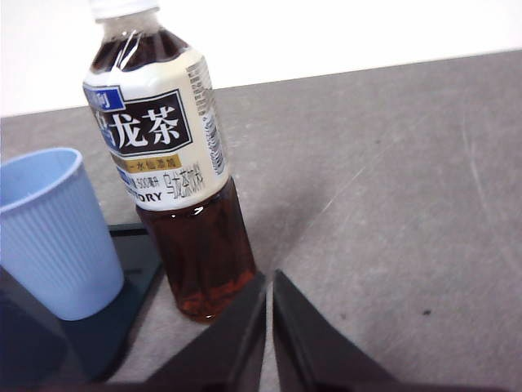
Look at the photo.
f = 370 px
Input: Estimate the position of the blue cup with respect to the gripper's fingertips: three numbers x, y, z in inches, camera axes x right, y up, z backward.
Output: (-5.5, -0.2, -4.7)
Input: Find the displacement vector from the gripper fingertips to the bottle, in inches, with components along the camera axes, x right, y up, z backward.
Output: (-2.2, 3.1, -1.7)
